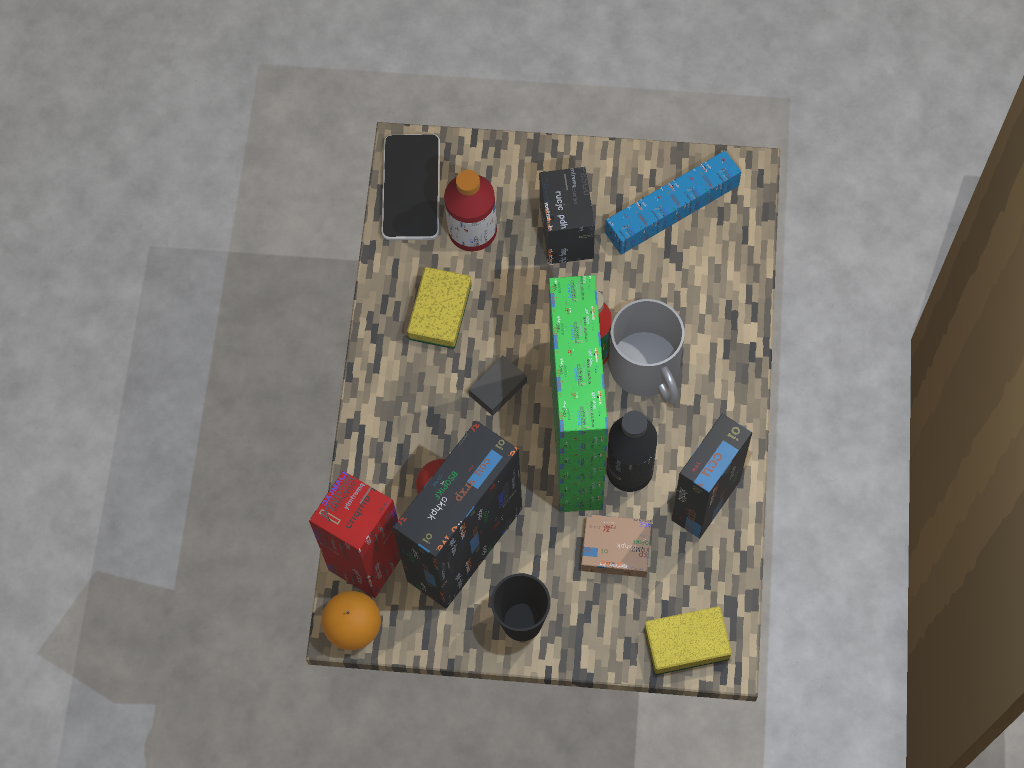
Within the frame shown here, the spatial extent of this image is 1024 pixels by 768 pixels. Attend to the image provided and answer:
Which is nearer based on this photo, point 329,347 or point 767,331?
point 767,331

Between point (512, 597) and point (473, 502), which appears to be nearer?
point (473, 502)

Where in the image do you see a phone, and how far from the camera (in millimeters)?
[411, 187], 2545 millimeters

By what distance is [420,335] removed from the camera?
2446 millimetres

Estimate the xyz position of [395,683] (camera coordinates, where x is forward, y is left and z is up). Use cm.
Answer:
(293.0, 18.0, -46.2)

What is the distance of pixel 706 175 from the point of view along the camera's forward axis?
250.5 cm

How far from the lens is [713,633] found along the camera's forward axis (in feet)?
7.485

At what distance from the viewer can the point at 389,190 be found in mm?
2545

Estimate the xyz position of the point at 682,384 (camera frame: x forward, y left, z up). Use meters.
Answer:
(2.438, -0.219, -0.001)

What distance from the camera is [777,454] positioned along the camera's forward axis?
3.056 metres

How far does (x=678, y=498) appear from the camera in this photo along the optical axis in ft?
7.487

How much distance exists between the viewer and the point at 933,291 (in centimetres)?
293.4

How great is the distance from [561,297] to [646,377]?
0.247 metres

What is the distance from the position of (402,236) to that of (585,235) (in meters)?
0.252

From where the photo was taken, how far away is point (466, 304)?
2486mm

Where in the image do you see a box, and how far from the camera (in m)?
(357,533), 2.163 m

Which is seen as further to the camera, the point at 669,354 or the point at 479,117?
the point at 479,117

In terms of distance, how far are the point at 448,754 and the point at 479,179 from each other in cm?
95.6

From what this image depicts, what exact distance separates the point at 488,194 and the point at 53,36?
4.253 ft
